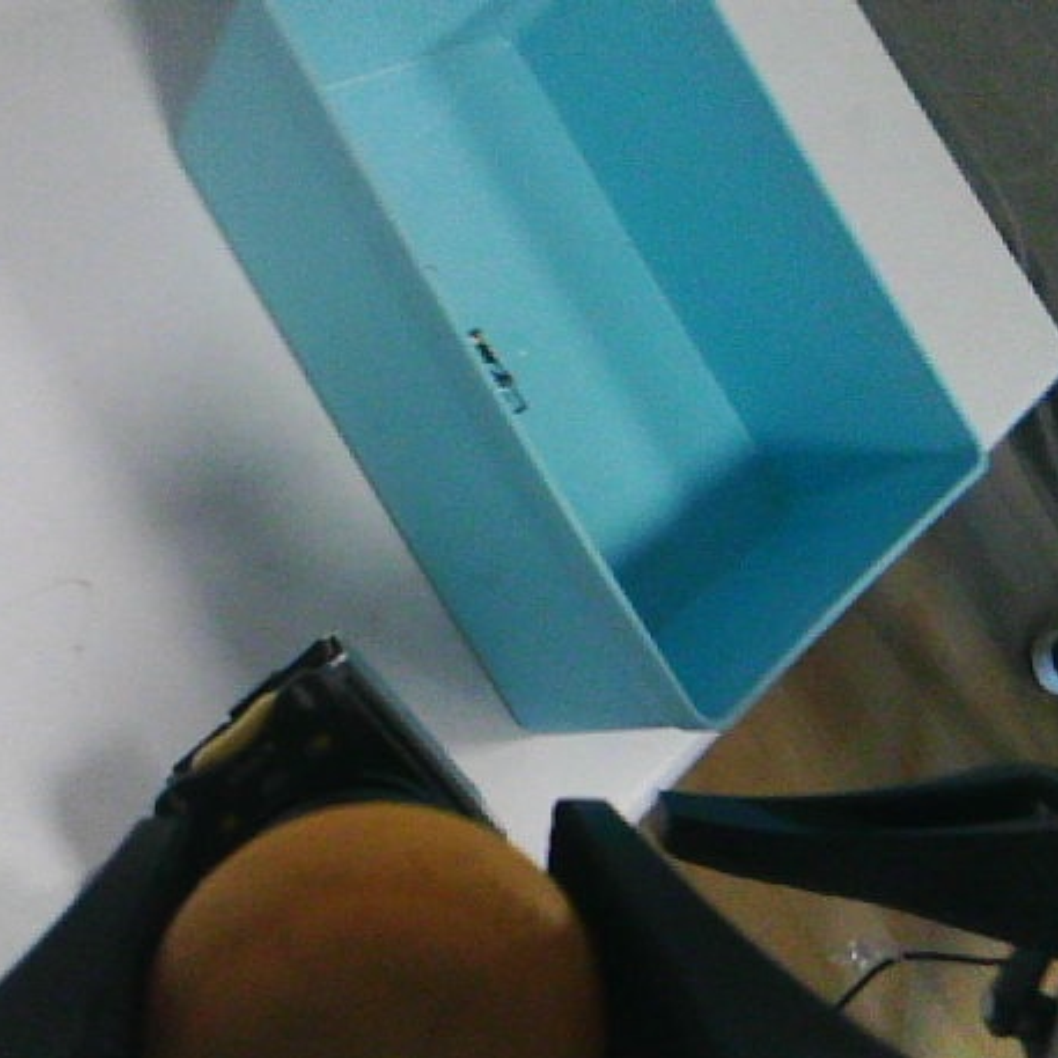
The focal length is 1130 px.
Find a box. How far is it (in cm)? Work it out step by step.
Pixel: (552, 260)
Endpoints: (350, 443), (809, 168)
Size in the image = √((809 − 350)² + (443 − 168)²) = 535 px
True size ≈ 24.5 cm
Depth = focal length × true size ÷ size in the image = 1130 × 24.5 ÷ 535 = 51.7 cm
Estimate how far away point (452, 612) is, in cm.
47.5
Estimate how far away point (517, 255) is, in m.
0.530
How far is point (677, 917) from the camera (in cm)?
8.4
